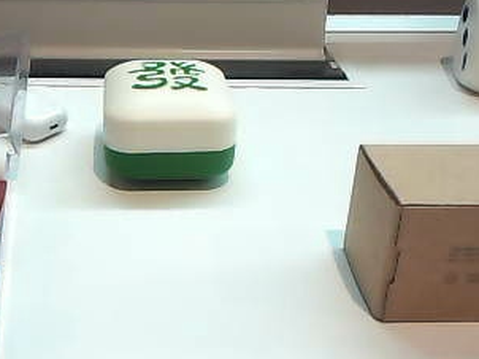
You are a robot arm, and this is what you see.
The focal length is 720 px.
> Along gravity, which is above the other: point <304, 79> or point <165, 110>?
It's point <165, 110>.
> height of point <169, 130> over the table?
Its height is 45 millimetres.
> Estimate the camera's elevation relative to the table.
The camera is at 242 millimetres.
